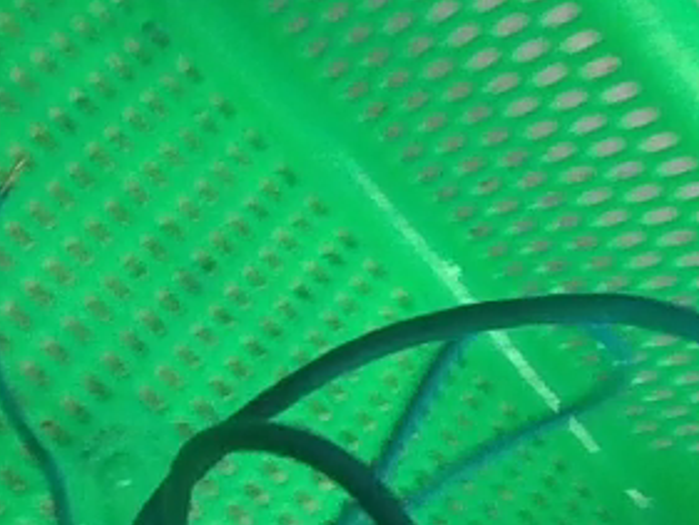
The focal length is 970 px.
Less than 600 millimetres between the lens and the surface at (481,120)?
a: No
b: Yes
b: Yes
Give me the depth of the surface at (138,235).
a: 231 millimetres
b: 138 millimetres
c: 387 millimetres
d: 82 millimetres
a: 231 millimetres
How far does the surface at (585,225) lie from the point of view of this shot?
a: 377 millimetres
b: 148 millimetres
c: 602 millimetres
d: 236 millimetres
d: 236 millimetres
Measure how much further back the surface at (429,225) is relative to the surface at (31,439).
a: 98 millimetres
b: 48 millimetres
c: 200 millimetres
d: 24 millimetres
b: 48 millimetres
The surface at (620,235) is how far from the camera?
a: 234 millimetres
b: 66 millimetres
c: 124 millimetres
a: 234 millimetres
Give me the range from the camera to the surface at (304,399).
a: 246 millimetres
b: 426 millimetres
a: 246 millimetres
